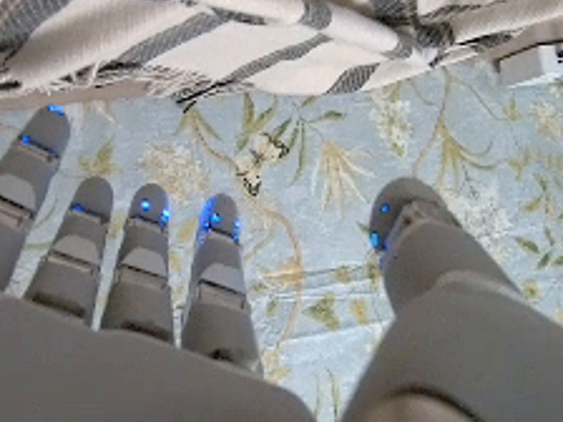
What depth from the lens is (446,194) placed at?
2.930 ft

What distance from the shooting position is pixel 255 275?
726mm

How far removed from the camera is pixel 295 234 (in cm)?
76.0

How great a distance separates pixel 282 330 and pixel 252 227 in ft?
0.43

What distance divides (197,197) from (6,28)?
1.181 ft

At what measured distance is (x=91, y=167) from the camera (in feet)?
2.08

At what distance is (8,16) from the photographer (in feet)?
1.13

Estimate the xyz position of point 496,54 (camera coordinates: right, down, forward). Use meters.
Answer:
(0.329, -0.232, 0.952)

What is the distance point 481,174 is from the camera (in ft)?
3.06

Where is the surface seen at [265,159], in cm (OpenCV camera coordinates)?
(-2.8, -6.4, 75.0)

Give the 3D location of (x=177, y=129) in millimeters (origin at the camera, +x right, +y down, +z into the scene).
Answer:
(-137, -96, 693)

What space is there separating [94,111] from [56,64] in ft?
0.87

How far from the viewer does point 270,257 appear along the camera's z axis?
0.74 m

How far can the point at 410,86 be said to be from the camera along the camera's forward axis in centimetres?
88.3

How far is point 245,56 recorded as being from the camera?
57.2 centimetres

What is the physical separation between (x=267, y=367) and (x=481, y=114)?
0.52m
